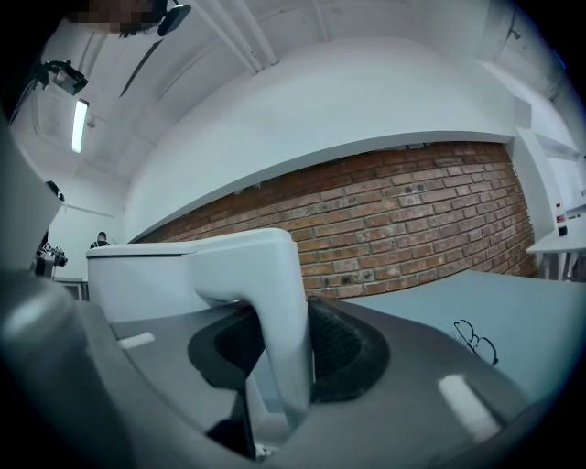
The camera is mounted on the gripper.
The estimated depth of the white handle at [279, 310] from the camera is 0.071 m.
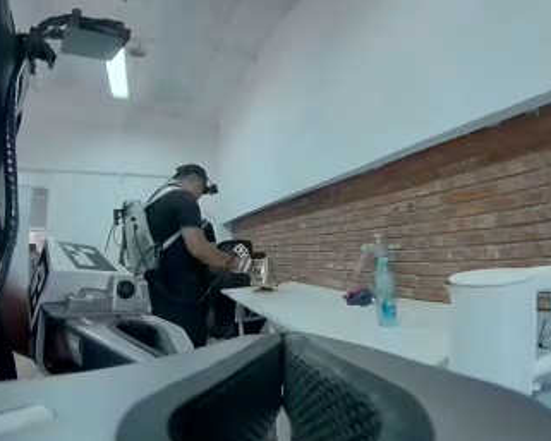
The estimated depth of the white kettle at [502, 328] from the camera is 0.286 m.
